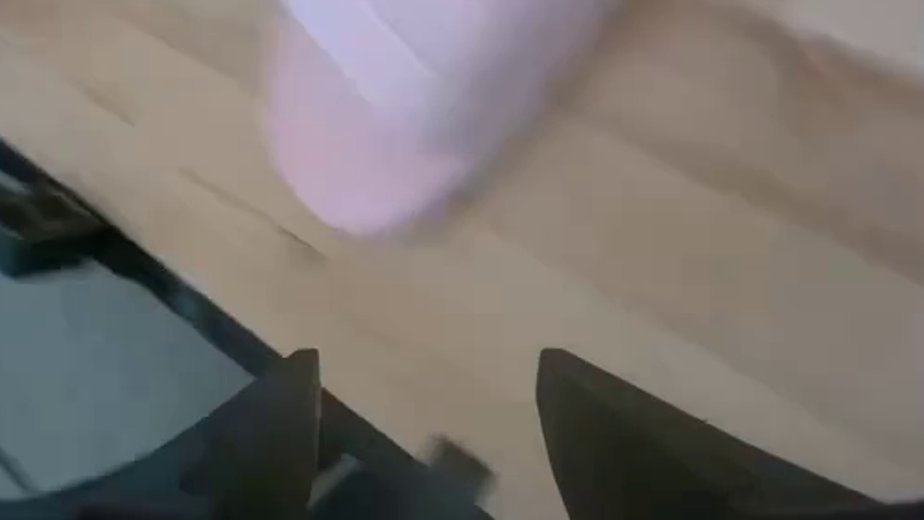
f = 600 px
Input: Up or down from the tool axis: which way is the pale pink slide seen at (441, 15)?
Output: up
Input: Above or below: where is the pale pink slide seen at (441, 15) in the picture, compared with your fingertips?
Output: above
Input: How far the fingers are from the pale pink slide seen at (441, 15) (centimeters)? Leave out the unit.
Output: 10.2
